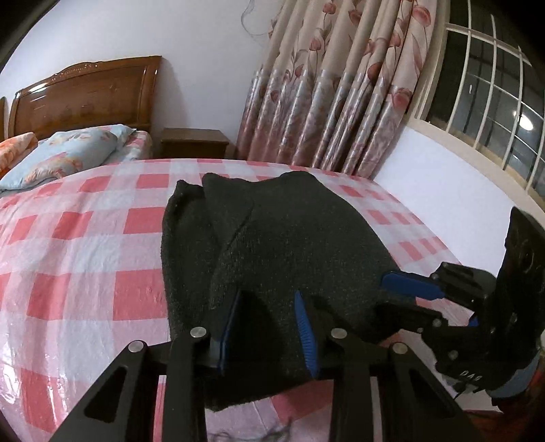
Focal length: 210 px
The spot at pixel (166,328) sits 141 mm from the camera.
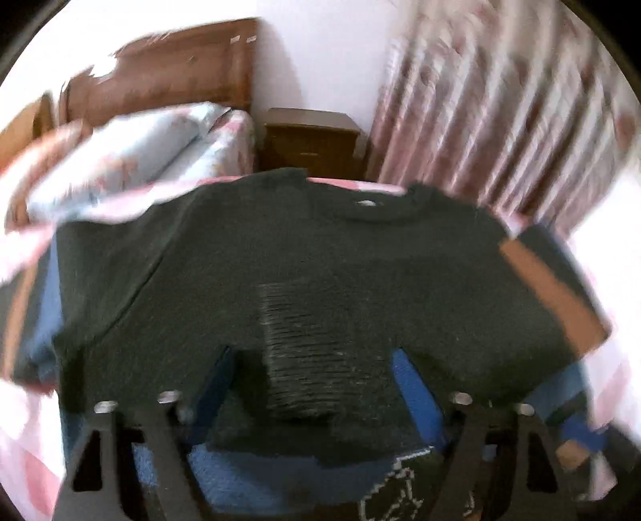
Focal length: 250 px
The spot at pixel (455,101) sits 591 mm from the camera.
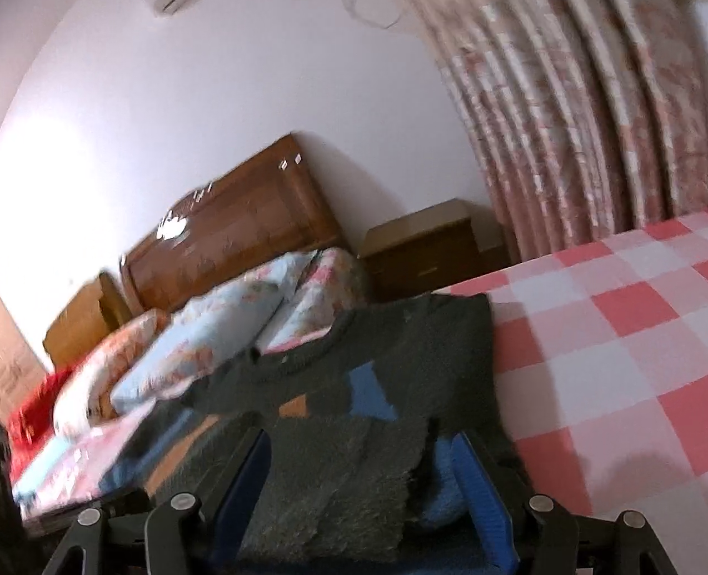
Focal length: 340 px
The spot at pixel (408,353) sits 228 mm from the camera.
